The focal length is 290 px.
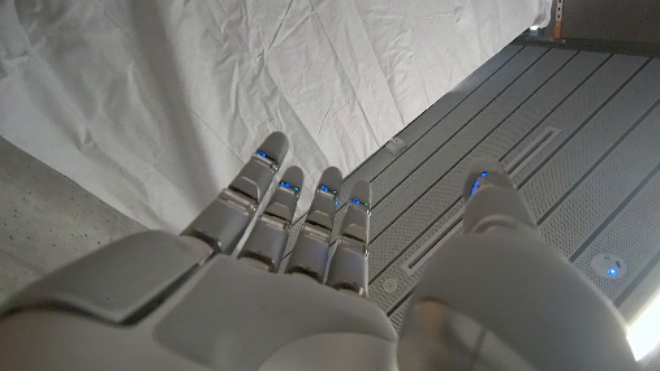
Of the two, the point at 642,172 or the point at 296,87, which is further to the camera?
the point at 642,172

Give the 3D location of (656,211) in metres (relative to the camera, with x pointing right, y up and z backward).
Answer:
(1.412, -0.104, -1.163)

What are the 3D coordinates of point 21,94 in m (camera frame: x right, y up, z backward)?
(-0.587, 0.158, -0.599)

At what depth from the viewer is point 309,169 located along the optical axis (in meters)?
0.997

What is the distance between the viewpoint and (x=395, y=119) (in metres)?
1.071

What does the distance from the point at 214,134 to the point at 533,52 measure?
2.415 meters

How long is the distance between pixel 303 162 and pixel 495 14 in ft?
2.919

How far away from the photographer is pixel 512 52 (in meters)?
2.255

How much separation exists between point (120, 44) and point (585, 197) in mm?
1833

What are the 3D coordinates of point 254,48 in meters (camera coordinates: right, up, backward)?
(-0.189, 0.319, -0.769)

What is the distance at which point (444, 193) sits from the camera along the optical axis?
5.607ft

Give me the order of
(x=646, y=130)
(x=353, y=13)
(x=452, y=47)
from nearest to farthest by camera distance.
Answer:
(x=353, y=13) < (x=452, y=47) < (x=646, y=130)

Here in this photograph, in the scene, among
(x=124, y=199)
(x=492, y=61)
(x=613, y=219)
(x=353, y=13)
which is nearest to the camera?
(x=124, y=199)

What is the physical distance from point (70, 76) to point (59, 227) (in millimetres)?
314

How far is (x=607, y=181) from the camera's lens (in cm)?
132.1

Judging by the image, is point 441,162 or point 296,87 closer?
point 296,87

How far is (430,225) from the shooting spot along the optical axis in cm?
161.7

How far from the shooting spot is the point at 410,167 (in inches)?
77.85

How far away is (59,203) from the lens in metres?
0.726

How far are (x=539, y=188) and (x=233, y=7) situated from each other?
5.146ft

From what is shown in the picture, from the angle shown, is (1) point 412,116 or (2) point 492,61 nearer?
(1) point 412,116

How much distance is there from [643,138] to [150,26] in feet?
6.820

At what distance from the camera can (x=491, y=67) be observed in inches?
88.88
